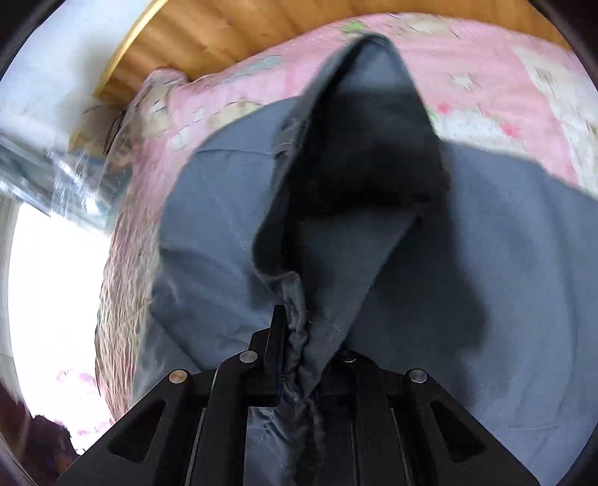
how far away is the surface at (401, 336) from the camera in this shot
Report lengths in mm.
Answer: 115 millimeters
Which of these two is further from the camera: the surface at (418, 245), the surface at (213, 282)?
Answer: the surface at (213, 282)
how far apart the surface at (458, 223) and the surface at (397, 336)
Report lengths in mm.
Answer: 79 millimeters
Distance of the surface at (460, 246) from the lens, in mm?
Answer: 116 millimeters
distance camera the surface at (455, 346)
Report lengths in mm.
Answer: 104 millimeters
